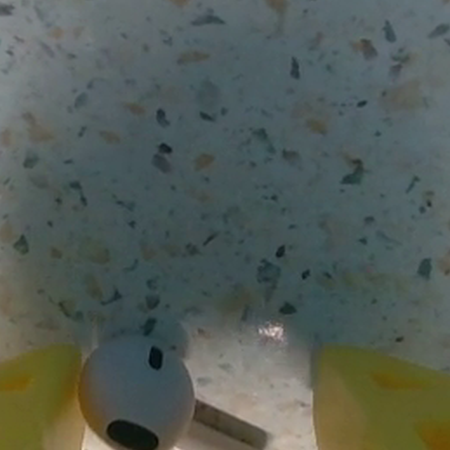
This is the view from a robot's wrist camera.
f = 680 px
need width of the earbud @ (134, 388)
1.6cm
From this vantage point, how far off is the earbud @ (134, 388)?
8.4cm
